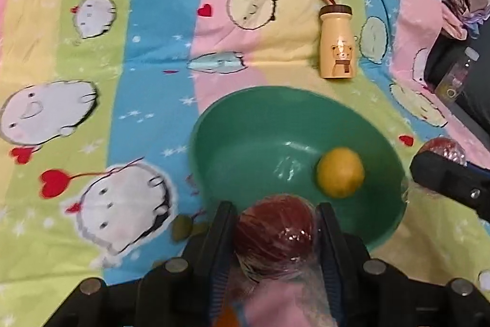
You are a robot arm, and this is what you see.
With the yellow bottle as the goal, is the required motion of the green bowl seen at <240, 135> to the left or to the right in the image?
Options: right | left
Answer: right
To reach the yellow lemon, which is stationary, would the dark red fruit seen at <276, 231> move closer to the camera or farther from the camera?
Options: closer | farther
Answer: farther
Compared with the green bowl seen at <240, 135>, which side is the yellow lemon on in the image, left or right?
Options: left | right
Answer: right
